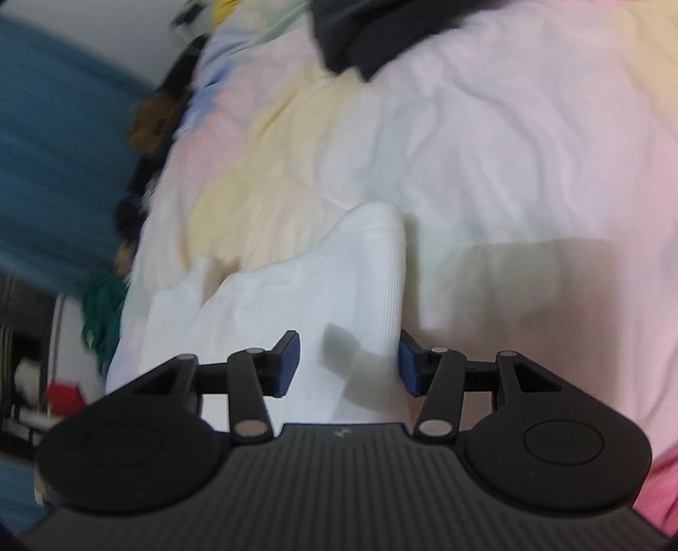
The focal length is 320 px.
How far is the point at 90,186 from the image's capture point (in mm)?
1276

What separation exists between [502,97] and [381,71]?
155mm

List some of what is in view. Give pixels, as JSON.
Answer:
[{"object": "ribbed cuff", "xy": [383, 271]}]

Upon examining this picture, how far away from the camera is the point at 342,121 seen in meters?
0.300

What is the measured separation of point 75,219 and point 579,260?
190.5 cm

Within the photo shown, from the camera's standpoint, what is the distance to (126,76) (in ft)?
4.462

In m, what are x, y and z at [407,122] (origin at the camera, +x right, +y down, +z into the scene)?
(0.051, -0.118, 0.239)

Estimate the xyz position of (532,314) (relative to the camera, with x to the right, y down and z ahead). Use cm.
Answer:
(9.1, 2.4, 13.4)

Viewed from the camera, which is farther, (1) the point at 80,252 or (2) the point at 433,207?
(1) the point at 80,252

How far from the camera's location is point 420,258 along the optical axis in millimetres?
194

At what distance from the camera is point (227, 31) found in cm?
65.4

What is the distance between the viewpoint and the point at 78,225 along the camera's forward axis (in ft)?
4.022

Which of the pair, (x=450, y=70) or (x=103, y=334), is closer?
(x=450, y=70)

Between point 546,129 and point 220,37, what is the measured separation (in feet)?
2.998

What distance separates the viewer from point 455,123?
0.662 feet

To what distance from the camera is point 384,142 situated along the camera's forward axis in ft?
0.825

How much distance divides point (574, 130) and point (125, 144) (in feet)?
6.610
